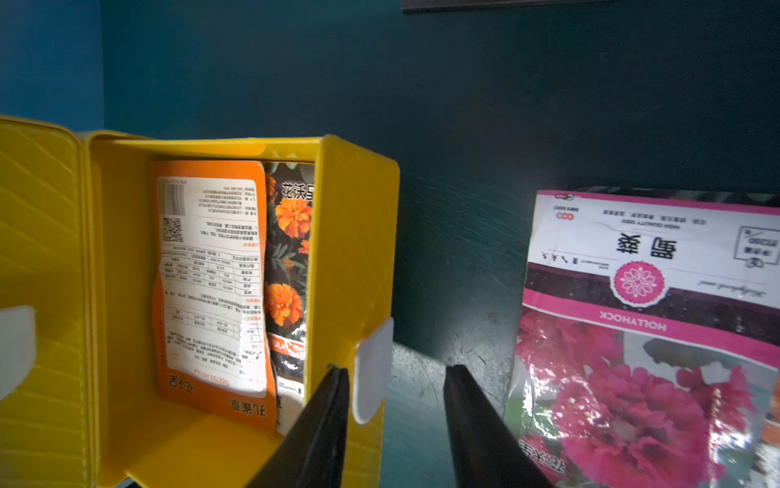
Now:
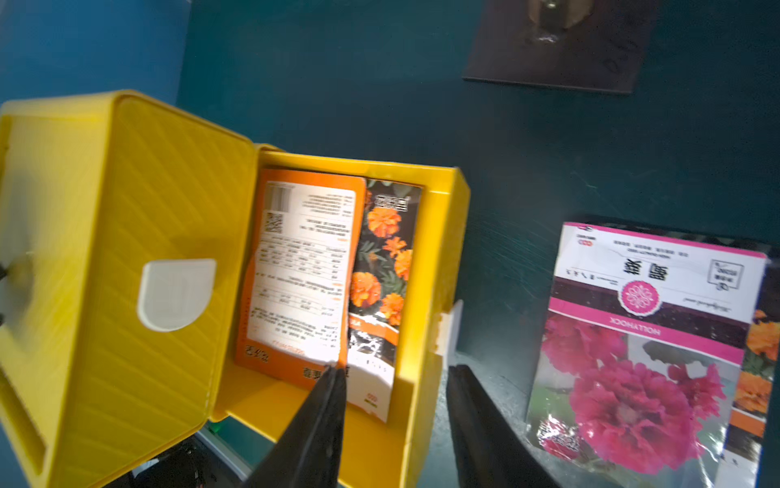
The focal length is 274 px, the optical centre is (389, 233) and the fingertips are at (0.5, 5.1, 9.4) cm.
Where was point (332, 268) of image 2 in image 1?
[243, 281]
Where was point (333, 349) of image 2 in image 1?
[258, 377]
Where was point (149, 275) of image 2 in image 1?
out of view
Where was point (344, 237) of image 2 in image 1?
[251, 241]
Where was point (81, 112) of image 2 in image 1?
out of view
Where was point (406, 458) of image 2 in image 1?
out of view
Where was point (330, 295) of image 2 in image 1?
[245, 315]
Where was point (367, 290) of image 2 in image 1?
[288, 305]
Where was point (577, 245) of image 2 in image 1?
[554, 219]
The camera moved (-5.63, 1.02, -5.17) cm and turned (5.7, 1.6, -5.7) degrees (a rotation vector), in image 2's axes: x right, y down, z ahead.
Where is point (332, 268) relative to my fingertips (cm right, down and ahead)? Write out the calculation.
Same point in image 1: (243, 281)
Lens distortion: small
Corrected for the turn = (243, 281) rotated by (-5.7, -1.6, 5.7) degrees = (224, 295)
Disparity in x = 224 - 332 = -108 px
Pixels from centre = 224 - 389 = -165 px
Depth = (focal length * move right - pixels from centre * move ahead) / disparity = (274 * (-5.63) - (-165) * (-5.17)) / (-108) = (-1542.62 - 853.05) / (-108) = -2395.67 / (-108) = 22.2 cm
Right of the camera: about -4.5 cm
Down from the camera: about 2.6 cm
Offset = (right, down, depth) - fingertips = (-4.5, 2.6, 22.2) - (0.5, 5.1, 9.4) = (-5.0, -2.5, 12.8) cm
Would the fingertips close on that exact spot? no
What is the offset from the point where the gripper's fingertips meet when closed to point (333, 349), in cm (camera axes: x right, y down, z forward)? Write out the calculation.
Same point in image 1: (258, 377)
Lens distortion: small
Corrected for the turn = (258, 377) rotated by (-5.7, -1.6, 5.7) degrees = (224, 401)
Disparity in x = 224 - 333 = -109 px
Pixels from centre = 224 - 389 = -165 px
Depth = (focal length * move right - pixels from centre * move ahead) / disparity = (274 * (-5.63) - (-165) * (-5.17)) / (-109) = (-1542.62 - 853.05) / (-109) = -2395.67 / (-109) = 22.0 cm
Right of the camera: about -4.5 cm
Down from the camera: about 8.6 cm
Offset = (right, down, depth) - fingertips = (-4.5, 8.6, 22.0) - (0.5, 5.1, 9.4) = (-5.0, 3.5, 12.6) cm
Would the fingertips close on that exact spot? no
